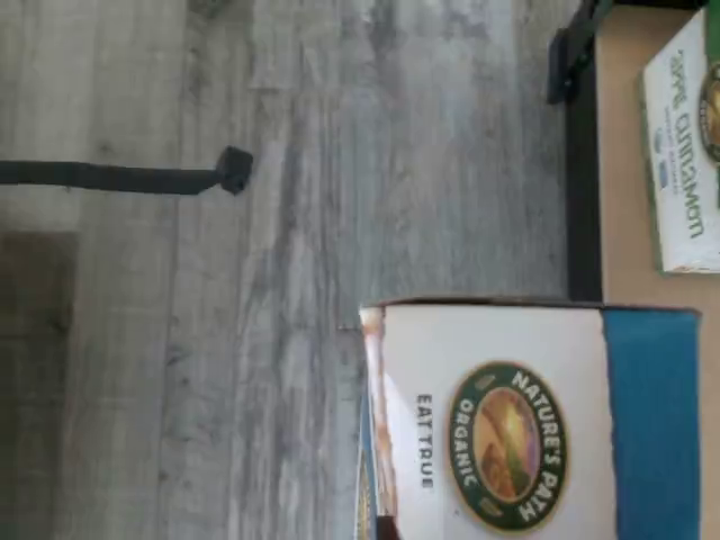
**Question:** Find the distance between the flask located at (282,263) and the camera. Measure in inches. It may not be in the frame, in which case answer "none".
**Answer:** none

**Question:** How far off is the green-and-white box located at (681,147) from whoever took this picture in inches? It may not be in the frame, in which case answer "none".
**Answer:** 14.3

